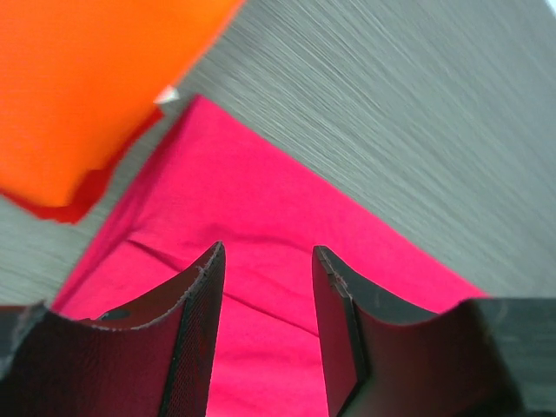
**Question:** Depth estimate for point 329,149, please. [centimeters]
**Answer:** 30.9 centimetres

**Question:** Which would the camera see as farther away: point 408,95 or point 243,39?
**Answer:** point 408,95

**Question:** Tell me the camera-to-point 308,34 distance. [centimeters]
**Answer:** 29.5 centimetres

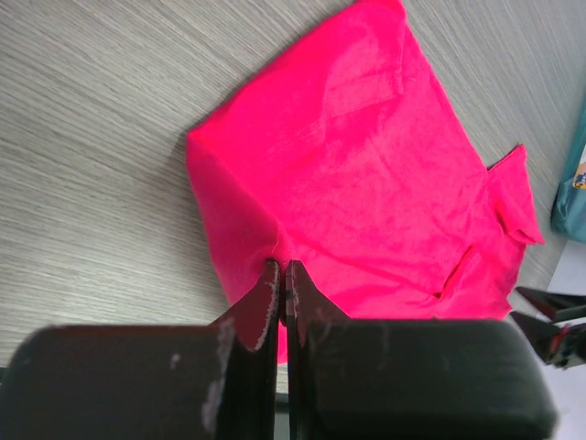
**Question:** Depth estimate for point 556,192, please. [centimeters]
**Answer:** 63.9 centimetres

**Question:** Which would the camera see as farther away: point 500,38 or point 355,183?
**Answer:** point 500,38

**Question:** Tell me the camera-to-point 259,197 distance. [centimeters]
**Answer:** 27.2 centimetres

